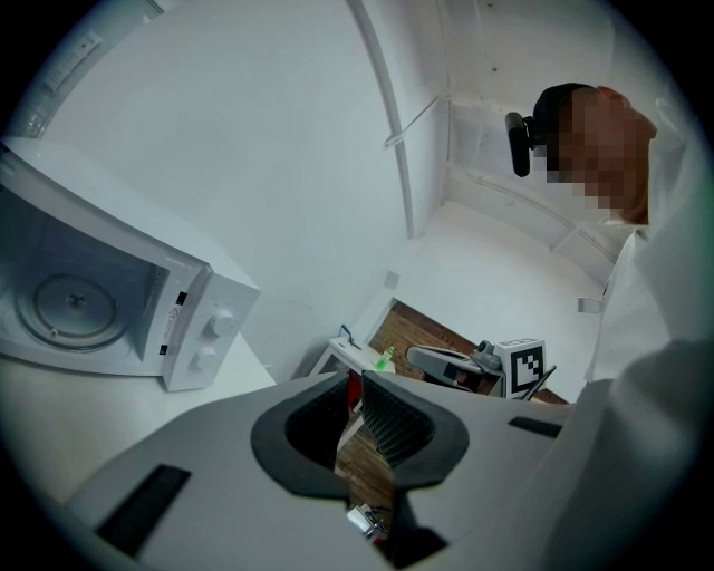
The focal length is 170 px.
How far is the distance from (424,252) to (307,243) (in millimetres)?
1695

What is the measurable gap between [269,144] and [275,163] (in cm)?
7.1

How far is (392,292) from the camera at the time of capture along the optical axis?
2.04 meters

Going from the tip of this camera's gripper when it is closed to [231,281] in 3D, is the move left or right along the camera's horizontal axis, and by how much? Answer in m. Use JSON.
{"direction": "left", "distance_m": 0.191}

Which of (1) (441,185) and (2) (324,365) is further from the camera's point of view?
(1) (441,185)

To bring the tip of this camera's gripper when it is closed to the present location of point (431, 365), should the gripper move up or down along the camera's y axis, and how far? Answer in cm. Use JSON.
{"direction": "down", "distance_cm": 4.2}

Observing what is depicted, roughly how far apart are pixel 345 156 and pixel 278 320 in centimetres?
95.3

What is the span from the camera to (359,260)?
1.33 m

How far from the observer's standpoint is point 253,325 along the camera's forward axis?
2.569ft

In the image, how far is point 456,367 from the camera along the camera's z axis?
0.18m

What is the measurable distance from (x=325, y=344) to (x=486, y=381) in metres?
1.51

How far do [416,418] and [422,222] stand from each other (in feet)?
7.34

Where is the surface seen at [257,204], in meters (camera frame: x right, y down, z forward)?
(-0.362, -0.320, 0.525)

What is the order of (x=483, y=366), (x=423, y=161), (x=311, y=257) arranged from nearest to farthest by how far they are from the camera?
(x=483, y=366), (x=311, y=257), (x=423, y=161)

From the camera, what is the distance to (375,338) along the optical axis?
2126 mm

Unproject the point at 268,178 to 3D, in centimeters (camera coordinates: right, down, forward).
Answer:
(-31.8, -41.0, 50.4)

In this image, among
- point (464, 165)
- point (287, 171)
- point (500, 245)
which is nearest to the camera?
point (287, 171)

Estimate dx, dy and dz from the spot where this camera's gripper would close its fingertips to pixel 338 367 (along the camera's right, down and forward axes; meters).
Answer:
(-0.150, 0.562, 1.190)

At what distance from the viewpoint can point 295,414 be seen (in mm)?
63

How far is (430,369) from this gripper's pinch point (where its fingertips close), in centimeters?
13.3

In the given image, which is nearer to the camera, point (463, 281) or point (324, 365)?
point (324, 365)

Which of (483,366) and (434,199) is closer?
(483,366)

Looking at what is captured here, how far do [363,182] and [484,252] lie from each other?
1843mm

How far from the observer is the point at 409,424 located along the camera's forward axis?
0.215 ft

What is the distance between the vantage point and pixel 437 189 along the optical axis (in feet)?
5.94

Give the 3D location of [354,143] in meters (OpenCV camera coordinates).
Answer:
(-0.010, -0.755, 0.692)

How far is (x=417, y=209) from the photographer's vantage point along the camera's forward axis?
1.61 m
